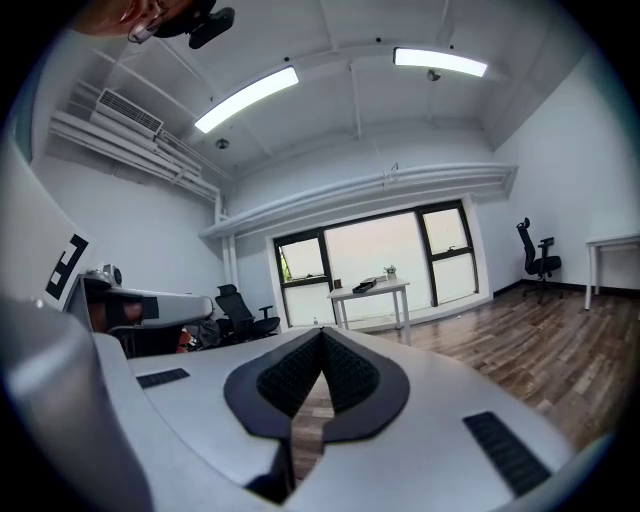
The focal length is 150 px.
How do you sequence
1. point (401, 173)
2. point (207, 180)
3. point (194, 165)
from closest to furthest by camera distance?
point (401, 173) < point (194, 165) < point (207, 180)

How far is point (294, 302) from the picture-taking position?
2676 mm

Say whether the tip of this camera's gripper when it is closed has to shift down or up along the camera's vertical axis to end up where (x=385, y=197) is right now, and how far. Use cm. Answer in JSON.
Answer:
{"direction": "up", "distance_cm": 91.8}

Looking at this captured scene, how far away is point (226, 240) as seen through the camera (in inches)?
97.30

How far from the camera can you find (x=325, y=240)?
100.20 inches

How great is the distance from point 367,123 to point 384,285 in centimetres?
257.8

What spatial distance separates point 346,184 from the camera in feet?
5.603

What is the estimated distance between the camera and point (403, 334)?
172.1 cm

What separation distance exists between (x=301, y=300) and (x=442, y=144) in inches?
144.74

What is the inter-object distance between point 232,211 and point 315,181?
1.644 m

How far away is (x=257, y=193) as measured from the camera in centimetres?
243.8

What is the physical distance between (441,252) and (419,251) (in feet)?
1.284

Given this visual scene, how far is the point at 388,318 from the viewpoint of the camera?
2.198m

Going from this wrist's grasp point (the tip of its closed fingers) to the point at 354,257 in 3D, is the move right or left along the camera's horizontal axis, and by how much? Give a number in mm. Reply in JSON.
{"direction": "right", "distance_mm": 541}

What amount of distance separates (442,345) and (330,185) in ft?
7.242

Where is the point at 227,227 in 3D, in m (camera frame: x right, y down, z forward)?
(-1.498, -0.428, 2.135)

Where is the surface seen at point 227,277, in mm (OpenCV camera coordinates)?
(-1686, 407, 2409)

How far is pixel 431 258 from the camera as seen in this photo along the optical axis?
2.145 m

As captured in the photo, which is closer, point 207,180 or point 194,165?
point 194,165

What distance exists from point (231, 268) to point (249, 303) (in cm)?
70.5

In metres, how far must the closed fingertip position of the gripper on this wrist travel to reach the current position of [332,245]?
2.493

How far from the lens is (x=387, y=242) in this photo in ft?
7.842

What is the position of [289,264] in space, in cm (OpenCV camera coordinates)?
(-61.4, 18.4, 276.0)

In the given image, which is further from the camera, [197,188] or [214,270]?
[214,270]

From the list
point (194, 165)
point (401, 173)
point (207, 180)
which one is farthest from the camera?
point (207, 180)

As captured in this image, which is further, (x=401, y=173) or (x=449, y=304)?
(x=449, y=304)

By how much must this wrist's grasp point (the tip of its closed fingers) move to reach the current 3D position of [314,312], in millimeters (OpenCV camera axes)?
(-137, 979, 2481)
